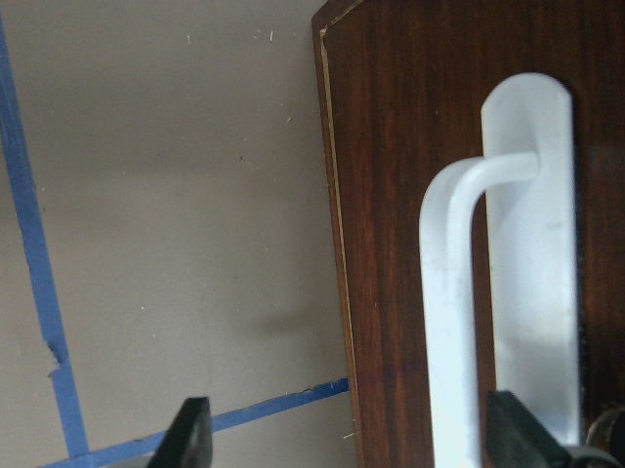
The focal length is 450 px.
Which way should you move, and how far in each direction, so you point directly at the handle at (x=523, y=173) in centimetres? 4.3 cm right and 7.9 cm up.
